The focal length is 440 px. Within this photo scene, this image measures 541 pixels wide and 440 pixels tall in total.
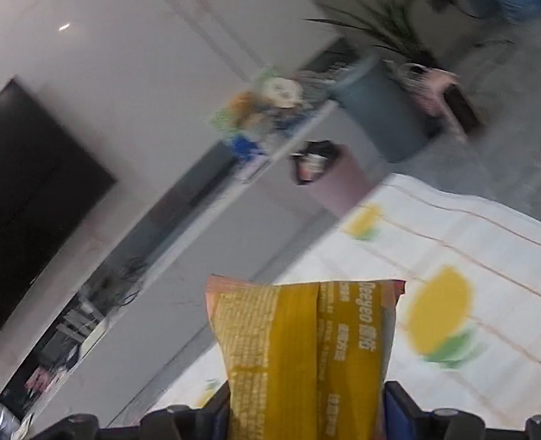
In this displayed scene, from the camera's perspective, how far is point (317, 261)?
62.4 cm

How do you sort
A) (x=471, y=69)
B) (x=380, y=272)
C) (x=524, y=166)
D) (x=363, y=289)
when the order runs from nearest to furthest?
(x=363, y=289) < (x=380, y=272) < (x=524, y=166) < (x=471, y=69)

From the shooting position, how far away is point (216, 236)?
177.9cm

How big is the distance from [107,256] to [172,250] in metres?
0.340

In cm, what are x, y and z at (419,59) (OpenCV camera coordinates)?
(63.5, -73.1, 181.5)

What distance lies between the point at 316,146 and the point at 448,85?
1.613ft

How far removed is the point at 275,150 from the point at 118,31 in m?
0.884

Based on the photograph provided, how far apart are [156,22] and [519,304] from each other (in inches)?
74.21

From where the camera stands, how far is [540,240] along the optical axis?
0.352 meters

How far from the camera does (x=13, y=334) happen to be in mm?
1916

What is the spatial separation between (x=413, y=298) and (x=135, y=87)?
1.719m

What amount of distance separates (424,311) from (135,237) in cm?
175.4

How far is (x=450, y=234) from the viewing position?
45.5 centimetres

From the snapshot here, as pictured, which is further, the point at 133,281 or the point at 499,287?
the point at 133,281

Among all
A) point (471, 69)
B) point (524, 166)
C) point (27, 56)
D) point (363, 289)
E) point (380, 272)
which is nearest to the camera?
point (363, 289)

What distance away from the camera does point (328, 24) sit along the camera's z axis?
1946 mm

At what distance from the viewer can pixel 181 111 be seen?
6.236ft

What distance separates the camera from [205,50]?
73.35 inches

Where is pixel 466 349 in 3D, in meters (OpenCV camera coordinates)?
(0.159, 0.103, 0.327)

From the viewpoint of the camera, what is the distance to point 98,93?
5.896ft

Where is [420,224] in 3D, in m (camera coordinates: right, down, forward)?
(0.178, 0.003, 0.513)

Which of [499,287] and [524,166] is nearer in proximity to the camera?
[499,287]

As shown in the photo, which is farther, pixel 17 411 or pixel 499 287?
pixel 17 411
